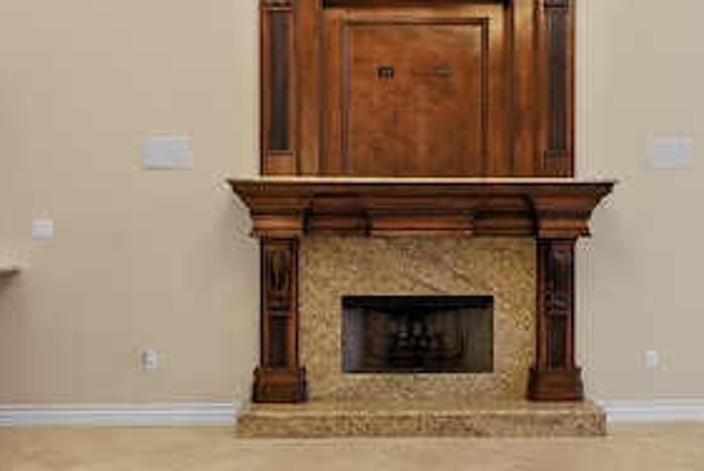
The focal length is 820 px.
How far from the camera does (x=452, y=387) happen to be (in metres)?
5.13

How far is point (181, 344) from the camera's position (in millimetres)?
5166

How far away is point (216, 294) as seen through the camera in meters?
5.15

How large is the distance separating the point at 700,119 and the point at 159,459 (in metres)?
3.84

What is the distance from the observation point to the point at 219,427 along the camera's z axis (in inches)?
202

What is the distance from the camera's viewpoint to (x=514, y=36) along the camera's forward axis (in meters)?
5.04

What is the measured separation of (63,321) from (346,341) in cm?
176

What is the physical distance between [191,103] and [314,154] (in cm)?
83

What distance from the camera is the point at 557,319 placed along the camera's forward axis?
5003 mm

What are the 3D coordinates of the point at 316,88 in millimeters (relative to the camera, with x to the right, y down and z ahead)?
(-214, -921, 5053)

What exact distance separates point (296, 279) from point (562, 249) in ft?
5.34

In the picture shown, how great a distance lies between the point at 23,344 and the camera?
5.17m

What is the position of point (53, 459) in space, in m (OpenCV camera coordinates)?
(-1.59, 1.19, 4.51)

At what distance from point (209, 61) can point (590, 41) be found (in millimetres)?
2404

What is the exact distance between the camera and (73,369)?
5179mm

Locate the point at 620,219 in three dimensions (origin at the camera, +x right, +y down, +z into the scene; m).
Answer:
(1.71, -0.11, 5.14)

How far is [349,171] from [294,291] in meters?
0.84

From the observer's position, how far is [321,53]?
5.09 m
